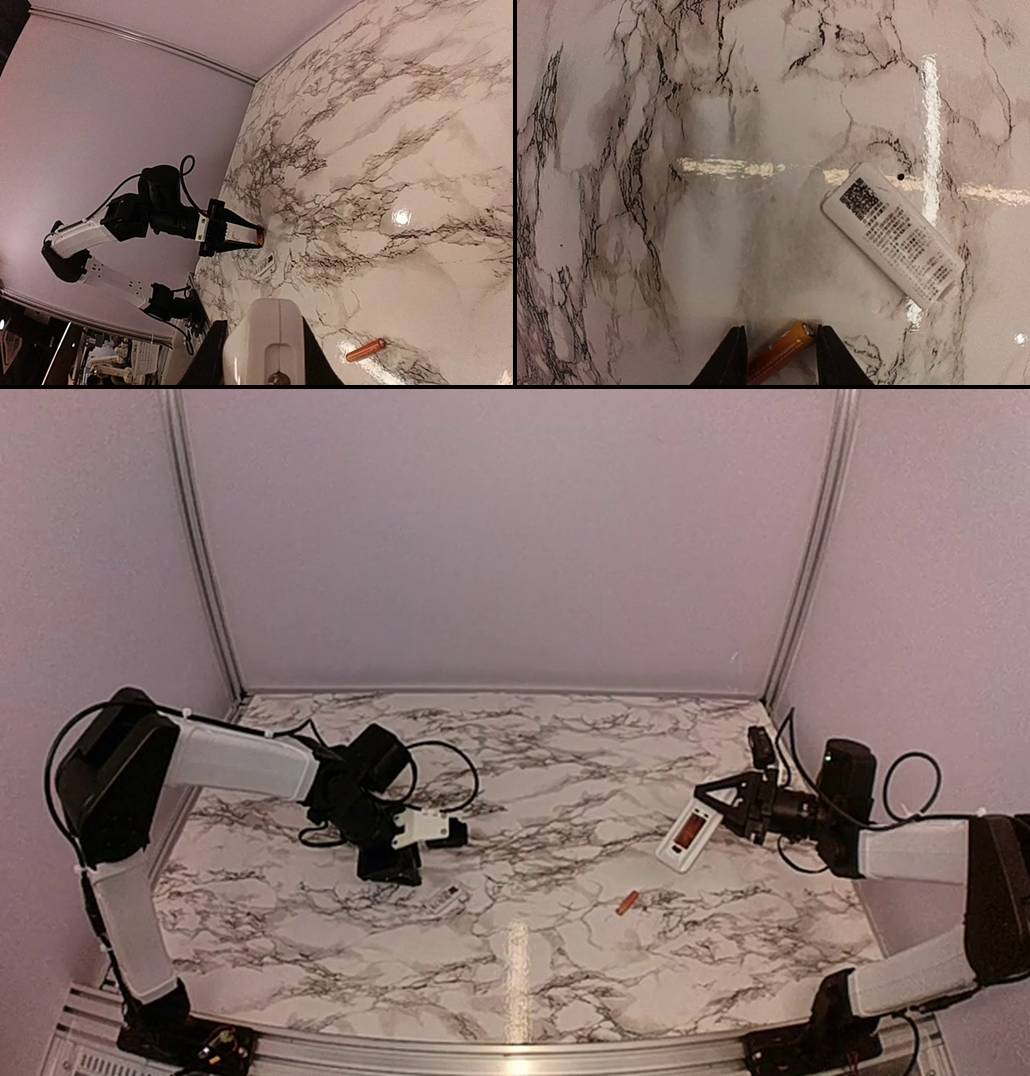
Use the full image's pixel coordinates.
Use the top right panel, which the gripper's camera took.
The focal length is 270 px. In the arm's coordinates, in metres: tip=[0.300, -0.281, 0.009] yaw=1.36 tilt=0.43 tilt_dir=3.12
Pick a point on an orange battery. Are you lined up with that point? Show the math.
Orange battery: at (781, 348)
Where the gripper would land: (781, 339)
Gap right in the picture ≈ 0.000 m
Gap up in the picture ≈ -0.002 m
Picture right, in the arm's axes = (cos(yaw), sin(yaw)) = (cos(1.36), sin(1.36)) = (0.209, 0.978)
Picture up, in the arm's axes = (-sin(yaw), cos(yaw)) = (-0.978, 0.209)
Move = gap right × picture right + gap up × picture up = 0.000 × (0.209, 0.978) + (-0.002) × (-0.978, 0.209) = (0.002, 0.000) m
New position = tip + move = (0.300, -0.281) + (0.002, 0.000) = (0.302, -0.281) m
Length of the move = √(0.002² + 0.000²) = 0.002 m
Lined up (within 0.02 m)? 0.002 < 0.02, so yes
